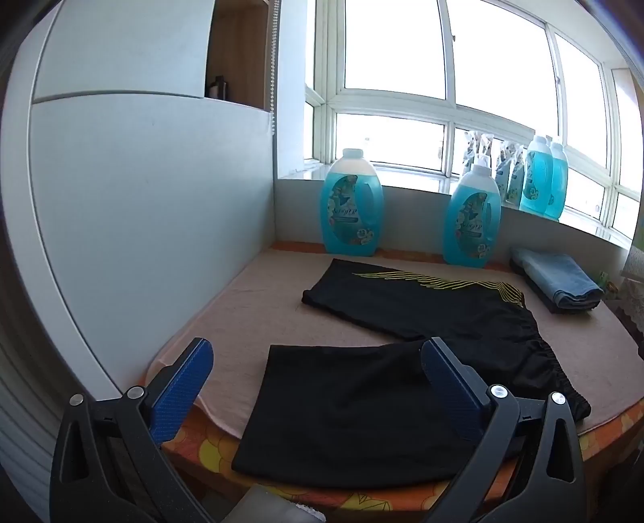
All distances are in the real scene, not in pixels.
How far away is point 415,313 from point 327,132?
3.894 ft

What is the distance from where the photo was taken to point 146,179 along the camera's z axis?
10.03 inches

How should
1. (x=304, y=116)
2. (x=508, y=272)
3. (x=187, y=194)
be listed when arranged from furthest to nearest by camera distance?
(x=304, y=116)
(x=508, y=272)
(x=187, y=194)

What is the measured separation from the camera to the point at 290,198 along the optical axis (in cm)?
70.5

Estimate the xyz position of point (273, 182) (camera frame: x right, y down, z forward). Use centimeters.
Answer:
(-12.9, -24.8, 69.2)

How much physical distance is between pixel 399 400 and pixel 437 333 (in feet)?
0.465

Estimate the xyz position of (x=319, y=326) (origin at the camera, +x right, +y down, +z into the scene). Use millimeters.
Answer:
(3, 94, 383)

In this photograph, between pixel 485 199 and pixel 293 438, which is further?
pixel 485 199

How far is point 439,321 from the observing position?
1.243 feet

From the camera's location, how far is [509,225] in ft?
1.897

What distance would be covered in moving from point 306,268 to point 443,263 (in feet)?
1.227

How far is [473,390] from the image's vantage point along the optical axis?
63 millimetres

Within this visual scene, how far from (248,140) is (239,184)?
11.1 cm

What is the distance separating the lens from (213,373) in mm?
287

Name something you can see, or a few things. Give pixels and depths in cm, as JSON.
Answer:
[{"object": "beige towel-covered table", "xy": [250, 317], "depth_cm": 40.1}, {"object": "grey wall", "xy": [141, 221], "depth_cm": 26.1}]

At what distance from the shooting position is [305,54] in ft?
2.272

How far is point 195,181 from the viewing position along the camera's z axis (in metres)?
0.361

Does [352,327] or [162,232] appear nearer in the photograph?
[162,232]
